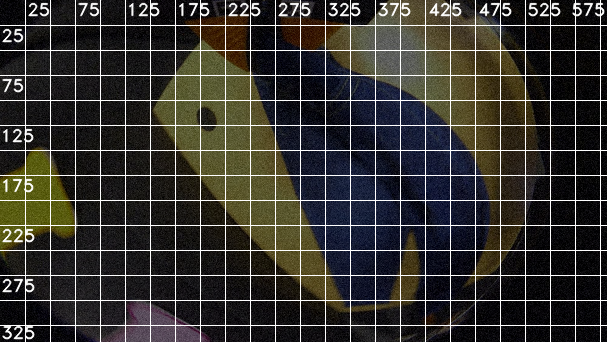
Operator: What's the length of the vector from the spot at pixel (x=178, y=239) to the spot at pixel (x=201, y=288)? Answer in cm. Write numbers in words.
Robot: Nine centimetres.
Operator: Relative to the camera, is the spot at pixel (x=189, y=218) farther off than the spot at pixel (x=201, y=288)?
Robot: Yes.
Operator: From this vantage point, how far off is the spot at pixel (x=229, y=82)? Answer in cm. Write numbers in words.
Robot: Twenty-seven centimetres.
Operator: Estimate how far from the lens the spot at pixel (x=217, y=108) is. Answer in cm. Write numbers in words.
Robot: Thirty centimetres.
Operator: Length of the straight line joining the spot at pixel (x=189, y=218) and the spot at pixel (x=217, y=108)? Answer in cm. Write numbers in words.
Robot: Twenty-three centimetres.
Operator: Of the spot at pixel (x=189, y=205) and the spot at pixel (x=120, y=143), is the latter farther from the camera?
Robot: No.
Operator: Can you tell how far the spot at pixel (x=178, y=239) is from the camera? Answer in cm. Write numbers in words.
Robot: Twenty-three centimetres.
